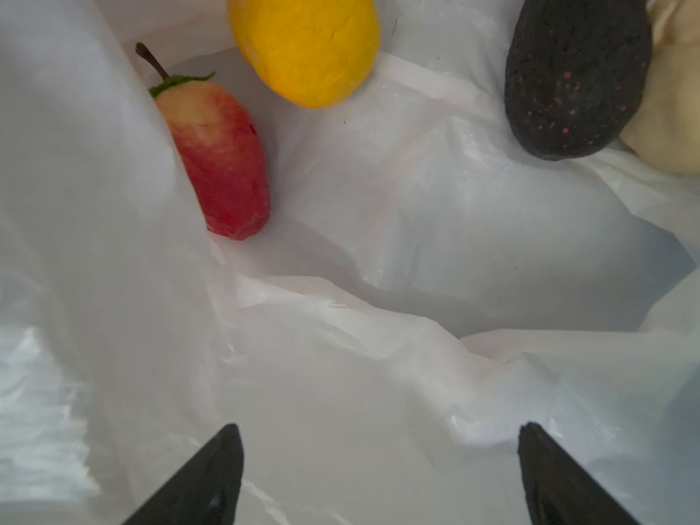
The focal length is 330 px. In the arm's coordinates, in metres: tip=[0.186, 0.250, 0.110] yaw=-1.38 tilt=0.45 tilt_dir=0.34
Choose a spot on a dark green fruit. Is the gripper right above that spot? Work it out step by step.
Dark green fruit: at (582, 39)
Going straight down, the gripper lands at: (388, 343)
Gap right in the image ≈ 0.077 m
Gap up in the image ≈ 0.127 m
Image right, in the arm's axes = (cos(yaw), sin(yaw)) = (cos(-1.38), sin(-1.38)) = (0.190, -0.982)
Image up, in the arm's axes = (-sin(yaw), cos(yaw)) = (0.982, 0.190)
Move = gap right × image right + gap up × image up = 0.077 × (0.190, -0.982) + 0.127 × (0.982, 0.190) = (0.139, -0.051) m
Goal = tip + move = (0.186, 0.250) + (0.139, -0.051) = (0.325, 0.199) m
Length of the move = √(0.139² + (-0.051)²) = 0.148 m
Lined up (within 0.02 m)? 0.148 ≥ 0.02, so no
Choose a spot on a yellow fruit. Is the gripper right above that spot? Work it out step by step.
Yellow fruit: at (301, 13)
Going straight down, the gripper lands at: (388, 343)
Gap right in the image ≈ -0.032 m
Gap up in the image ≈ 0.136 m
Image right, in the arm's axes = (cos(yaw), sin(yaw)) = (cos(-1.38), sin(-1.38)) = (0.190, -0.982)
Image up, in the arm's axes = (-sin(yaw), cos(yaw)) = (0.982, 0.190)
Move = gap right × image right + gap up × image up = -0.032 × (0.190, -0.982) + 0.136 × (0.982, 0.190) = (0.127, 0.057) m
Goal = tip + move = (0.186, 0.250) + (0.127, 0.057) = (0.313, 0.307) m
Length of the move = √(0.127² + 0.057²) = 0.139 m
Lined up (within 0.02 m)? 0.139 ≥ 0.02, so no
